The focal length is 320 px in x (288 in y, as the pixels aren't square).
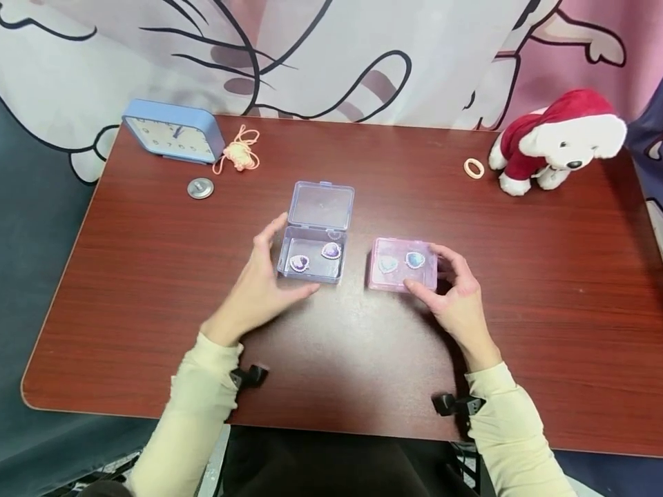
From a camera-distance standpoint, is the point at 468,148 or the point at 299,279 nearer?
the point at 299,279

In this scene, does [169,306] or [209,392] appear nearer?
[209,392]

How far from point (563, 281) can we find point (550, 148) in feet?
0.787

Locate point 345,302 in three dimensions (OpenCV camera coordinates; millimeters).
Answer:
(22, 97, 519)

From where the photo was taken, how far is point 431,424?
0.460 m

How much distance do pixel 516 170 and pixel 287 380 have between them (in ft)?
1.741

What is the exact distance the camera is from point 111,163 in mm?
605

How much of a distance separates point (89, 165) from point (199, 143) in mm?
210

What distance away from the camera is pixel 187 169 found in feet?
1.984

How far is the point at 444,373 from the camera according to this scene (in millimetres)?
486

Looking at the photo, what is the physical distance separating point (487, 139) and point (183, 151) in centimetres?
58.8

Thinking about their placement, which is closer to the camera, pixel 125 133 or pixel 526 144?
pixel 526 144

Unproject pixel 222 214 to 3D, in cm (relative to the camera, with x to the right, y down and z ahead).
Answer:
(-19.5, -6.6, 57.2)

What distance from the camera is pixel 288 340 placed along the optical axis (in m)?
0.495

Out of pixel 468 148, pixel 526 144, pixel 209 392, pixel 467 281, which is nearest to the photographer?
pixel 209 392

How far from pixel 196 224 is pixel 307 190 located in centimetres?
21.2

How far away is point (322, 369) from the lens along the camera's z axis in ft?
1.566

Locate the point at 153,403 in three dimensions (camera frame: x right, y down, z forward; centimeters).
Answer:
(-25.4, 24.4, 45.3)

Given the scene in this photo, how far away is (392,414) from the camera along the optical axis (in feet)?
1.507

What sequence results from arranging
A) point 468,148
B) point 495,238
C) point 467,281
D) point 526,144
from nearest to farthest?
point 467,281, point 526,144, point 495,238, point 468,148

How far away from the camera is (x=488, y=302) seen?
531 millimetres

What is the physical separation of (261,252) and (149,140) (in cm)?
37.2

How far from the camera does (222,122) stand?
2.159ft
